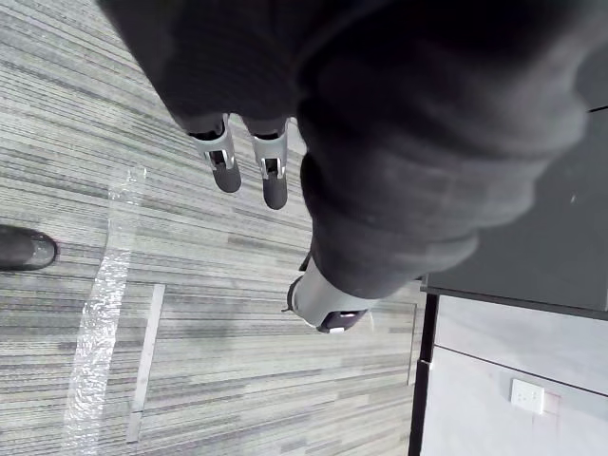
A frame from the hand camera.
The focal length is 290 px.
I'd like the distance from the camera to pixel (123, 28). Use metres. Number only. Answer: 0.074
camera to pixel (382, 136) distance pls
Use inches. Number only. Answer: 2.4
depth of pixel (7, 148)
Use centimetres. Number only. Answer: 42.6
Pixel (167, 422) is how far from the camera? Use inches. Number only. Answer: 23.6
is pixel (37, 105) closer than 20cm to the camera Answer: No.
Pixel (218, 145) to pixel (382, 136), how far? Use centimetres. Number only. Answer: 11.1
